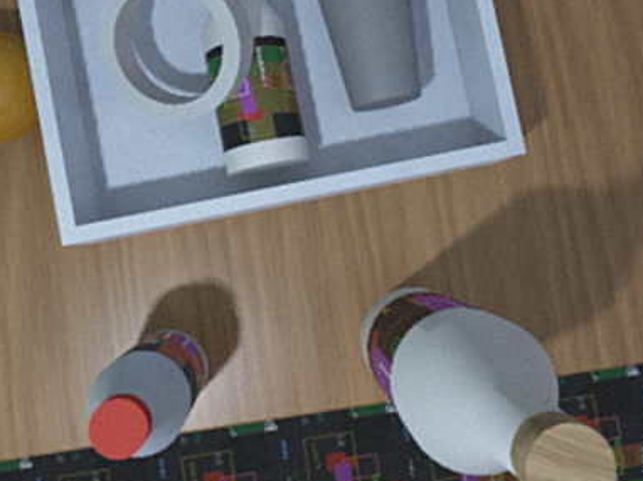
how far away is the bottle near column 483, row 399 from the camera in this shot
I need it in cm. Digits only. 31.8
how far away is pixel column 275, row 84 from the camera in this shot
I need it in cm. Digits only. 49.5
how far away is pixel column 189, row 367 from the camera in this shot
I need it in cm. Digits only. 47.6
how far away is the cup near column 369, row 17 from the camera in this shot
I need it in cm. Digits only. 48.8
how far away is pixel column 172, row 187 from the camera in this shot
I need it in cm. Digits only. 54.6
